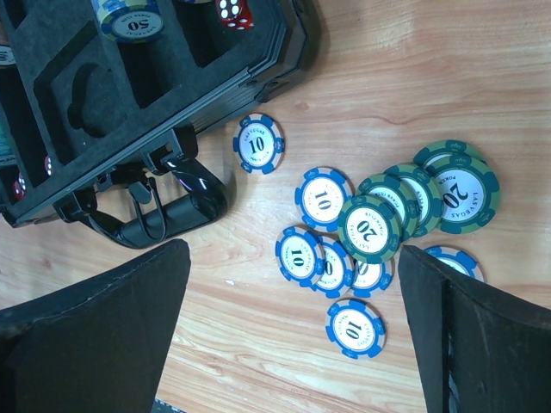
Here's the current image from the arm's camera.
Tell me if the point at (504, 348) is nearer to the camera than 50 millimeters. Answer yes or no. no
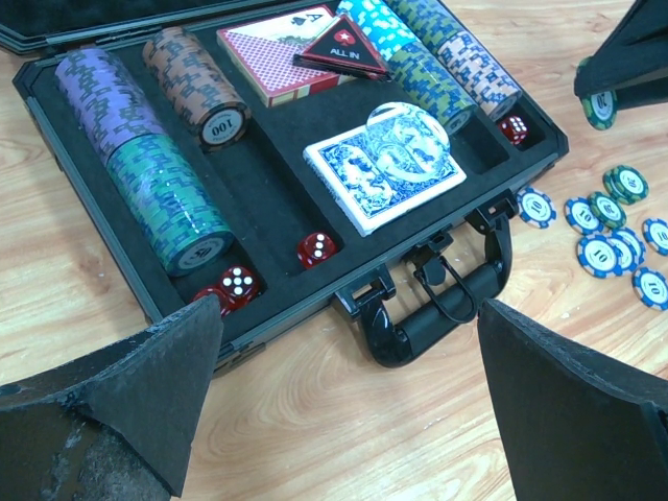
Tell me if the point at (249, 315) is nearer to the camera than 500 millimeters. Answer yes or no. yes
